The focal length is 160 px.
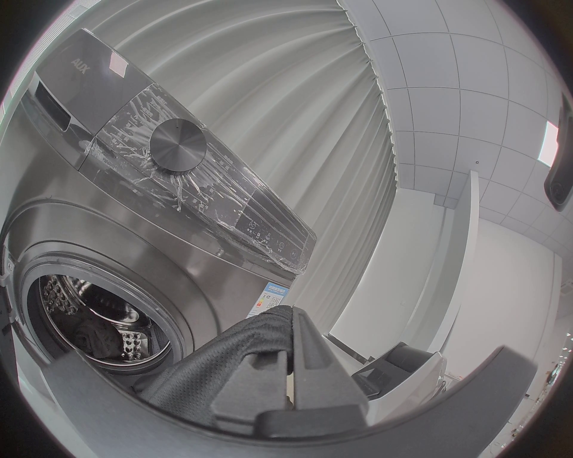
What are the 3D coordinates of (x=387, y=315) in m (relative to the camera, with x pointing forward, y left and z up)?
(1.753, -1.407, -1.209)

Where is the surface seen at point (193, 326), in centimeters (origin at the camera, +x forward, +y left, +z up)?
(19.9, 14.8, -15.6)

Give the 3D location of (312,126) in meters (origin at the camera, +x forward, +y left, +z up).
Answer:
(0.736, -0.142, 0.548)

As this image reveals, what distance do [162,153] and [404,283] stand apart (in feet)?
8.601

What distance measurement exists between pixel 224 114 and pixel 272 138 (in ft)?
0.801

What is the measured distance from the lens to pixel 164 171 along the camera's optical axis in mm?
122

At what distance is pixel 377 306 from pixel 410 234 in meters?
1.213

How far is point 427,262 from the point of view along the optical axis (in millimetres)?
1732

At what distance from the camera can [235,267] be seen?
21.3 cm

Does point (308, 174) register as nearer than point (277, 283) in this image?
No

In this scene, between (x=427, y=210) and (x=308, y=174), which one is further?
(x=427, y=210)

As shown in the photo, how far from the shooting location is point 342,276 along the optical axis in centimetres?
157.2

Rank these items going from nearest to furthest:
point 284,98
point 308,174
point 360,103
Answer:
point 284,98, point 308,174, point 360,103

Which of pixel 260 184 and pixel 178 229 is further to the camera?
pixel 260 184

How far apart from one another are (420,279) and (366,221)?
4.280 feet

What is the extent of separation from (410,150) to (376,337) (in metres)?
2.703

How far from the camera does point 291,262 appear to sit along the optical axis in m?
0.275

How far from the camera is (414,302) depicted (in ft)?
5.376

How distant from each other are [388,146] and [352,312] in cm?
238.9

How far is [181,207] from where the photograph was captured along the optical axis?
0.147m

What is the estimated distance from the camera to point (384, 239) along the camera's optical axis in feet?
7.208

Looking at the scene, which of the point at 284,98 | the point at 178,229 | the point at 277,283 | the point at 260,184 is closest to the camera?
the point at 178,229

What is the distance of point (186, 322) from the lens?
0.628ft
